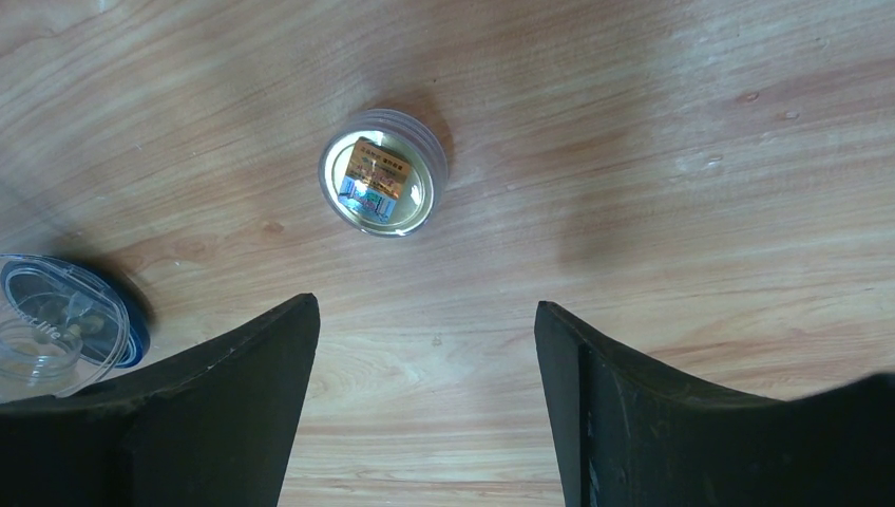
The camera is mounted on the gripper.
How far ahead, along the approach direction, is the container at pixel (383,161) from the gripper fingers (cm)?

Approximately 2.5 centimeters

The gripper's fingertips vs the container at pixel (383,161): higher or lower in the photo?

Lower

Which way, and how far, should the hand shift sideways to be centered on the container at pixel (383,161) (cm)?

Left 1.2 centimeters

